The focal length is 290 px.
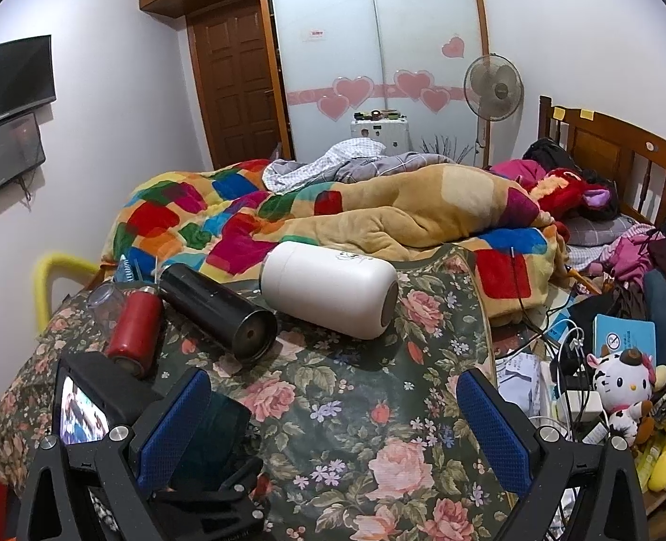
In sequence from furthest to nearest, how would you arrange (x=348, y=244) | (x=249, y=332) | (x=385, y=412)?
(x=348, y=244), (x=249, y=332), (x=385, y=412)

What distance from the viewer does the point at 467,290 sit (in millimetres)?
404

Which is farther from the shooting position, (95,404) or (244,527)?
(244,527)

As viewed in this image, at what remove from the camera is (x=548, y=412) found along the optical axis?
337 millimetres

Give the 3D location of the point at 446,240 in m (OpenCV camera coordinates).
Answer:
(0.242, -0.067, 0.594)

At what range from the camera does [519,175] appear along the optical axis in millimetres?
997

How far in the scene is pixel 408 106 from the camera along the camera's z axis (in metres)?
1.785

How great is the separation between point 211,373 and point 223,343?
5.1 centimetres

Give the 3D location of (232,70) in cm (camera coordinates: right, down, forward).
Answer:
(-90.9, -186.7, 212.9)

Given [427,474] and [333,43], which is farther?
[333,43]

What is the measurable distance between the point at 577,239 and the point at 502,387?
643mm

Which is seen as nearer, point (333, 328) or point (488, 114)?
point (333, 328)

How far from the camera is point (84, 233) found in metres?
1.167

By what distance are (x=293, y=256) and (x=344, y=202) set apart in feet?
1.537

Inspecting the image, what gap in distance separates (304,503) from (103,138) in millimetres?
2029

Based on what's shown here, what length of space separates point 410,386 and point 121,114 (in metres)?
2.214

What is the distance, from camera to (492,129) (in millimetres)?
1758

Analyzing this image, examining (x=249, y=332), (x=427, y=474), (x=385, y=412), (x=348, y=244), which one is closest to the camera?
(x=427, y=474)

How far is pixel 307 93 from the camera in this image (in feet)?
5.871

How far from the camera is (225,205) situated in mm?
925

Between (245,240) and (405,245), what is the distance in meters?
0.367

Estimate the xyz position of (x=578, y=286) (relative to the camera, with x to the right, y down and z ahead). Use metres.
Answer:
(0.660, 0.028, 0.581)

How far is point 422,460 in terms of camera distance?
0.195 m
